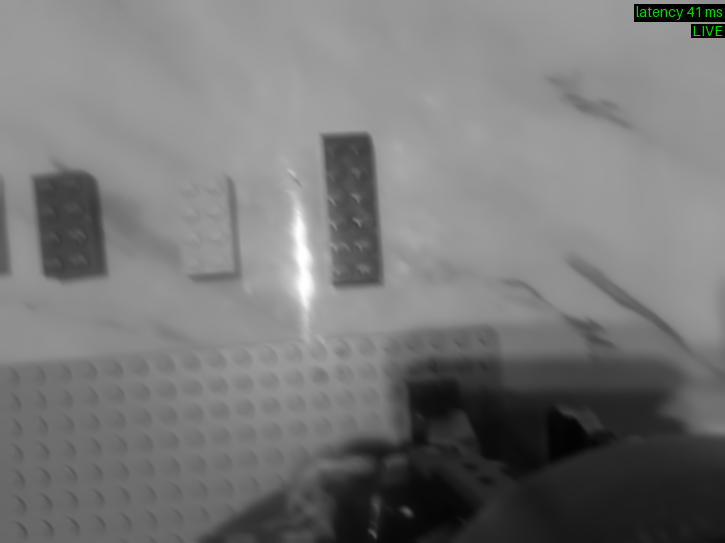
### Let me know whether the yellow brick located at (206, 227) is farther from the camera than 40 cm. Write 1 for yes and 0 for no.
0

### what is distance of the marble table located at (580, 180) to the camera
23.0 cm

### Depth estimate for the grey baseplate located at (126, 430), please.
22.1 cm

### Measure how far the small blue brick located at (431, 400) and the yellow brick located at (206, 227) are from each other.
8.9 cm

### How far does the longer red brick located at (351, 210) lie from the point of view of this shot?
22.3 cm

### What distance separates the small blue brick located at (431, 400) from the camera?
20.4 cm

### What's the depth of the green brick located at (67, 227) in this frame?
21.9 cm

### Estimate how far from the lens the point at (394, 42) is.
23.3 cm

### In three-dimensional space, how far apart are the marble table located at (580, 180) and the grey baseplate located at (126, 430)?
17.0 cm

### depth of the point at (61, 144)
23.0 cm

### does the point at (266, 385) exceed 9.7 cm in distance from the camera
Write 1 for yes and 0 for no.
1

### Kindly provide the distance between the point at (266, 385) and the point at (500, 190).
10.1 cm

